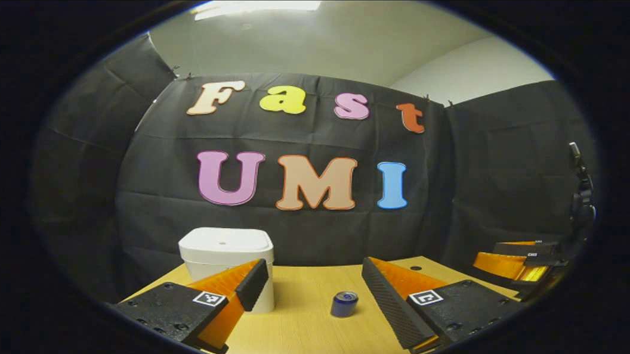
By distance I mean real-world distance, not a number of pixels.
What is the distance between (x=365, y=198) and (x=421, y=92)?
1.403 metres

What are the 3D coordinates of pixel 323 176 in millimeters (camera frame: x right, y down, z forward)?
(39, -5, 842)

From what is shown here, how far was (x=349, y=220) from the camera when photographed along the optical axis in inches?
33.09

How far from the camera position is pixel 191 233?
0.399 meters

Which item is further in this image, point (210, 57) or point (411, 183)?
point (210, 57)

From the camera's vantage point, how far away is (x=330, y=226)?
0.825 metres

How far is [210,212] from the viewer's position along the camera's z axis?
2.410 feet

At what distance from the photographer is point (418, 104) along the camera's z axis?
96.3 centimetres

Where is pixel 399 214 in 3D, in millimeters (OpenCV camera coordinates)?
(422, 208, 853)

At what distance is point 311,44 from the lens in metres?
1.427

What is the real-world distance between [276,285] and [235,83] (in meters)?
1.121

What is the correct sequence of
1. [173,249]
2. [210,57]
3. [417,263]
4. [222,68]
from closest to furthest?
1. [173,249]
2. [417,263]
3. [210,57]
4. [222,68]

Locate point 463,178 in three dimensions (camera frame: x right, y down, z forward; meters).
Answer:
(0.849, -0.002, 0.826)

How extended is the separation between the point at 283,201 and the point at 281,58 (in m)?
1.812

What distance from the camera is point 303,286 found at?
0.580 m

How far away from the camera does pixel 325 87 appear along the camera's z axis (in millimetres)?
927

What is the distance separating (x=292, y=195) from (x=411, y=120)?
0.811 m

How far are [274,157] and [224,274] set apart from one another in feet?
2.471

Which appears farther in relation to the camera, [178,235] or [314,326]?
[178,235]

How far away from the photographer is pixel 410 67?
151.1 centimetres

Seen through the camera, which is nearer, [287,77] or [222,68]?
[287,77]

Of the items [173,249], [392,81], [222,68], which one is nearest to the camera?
[173,249]

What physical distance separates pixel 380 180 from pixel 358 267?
489mm
